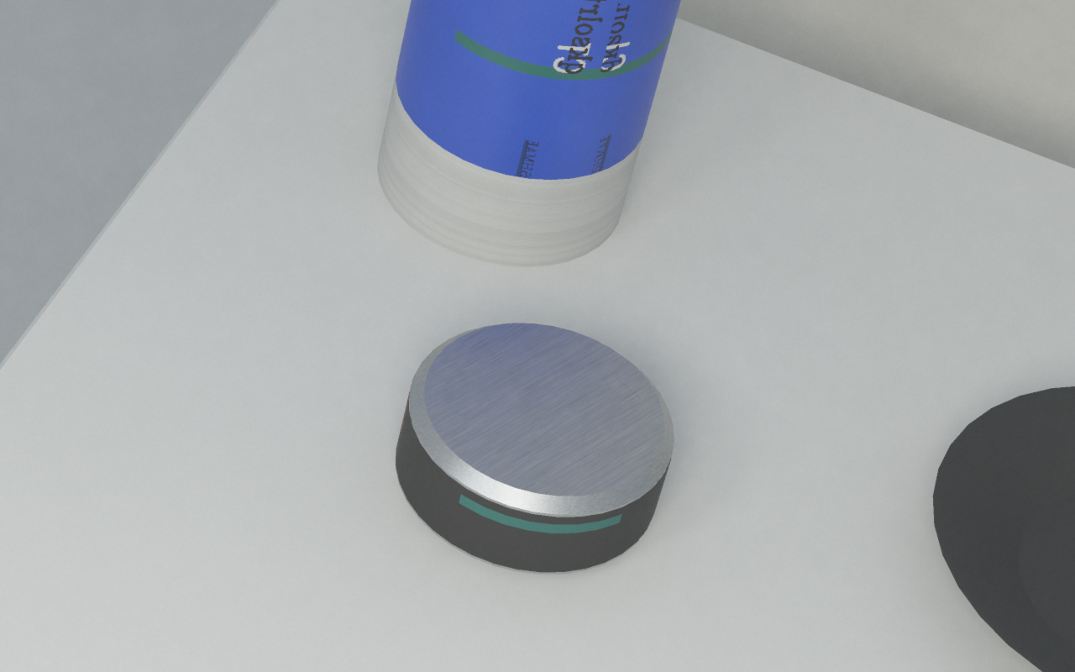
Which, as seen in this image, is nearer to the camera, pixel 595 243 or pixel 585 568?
pixel 585 568

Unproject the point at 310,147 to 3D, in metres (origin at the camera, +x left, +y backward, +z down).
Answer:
(0.080, -1.192, -0.066)

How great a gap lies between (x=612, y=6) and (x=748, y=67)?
0.19 metres

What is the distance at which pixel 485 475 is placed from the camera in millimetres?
1039

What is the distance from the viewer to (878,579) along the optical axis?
42.90 inches

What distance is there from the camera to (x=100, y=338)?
1101 mm

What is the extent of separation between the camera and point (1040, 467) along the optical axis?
44.42 inches

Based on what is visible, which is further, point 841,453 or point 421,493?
point 841,453

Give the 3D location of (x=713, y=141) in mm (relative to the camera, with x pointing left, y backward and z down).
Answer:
(-64, -1238, -71)

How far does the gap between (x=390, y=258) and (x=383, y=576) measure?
0.15m

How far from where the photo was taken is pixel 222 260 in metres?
1.14

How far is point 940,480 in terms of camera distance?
3.602 ft

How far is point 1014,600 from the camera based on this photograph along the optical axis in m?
1.08

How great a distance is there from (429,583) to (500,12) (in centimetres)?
18.8

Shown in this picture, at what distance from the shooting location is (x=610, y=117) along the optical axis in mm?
1131

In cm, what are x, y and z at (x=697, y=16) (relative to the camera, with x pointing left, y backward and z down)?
(-6.6, -139.8, -13.1)

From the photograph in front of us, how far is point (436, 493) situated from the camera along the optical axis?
105.2cm

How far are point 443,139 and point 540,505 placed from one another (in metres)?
0.16

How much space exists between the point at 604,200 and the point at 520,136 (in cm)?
5.1

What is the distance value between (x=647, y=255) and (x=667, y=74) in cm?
10.5
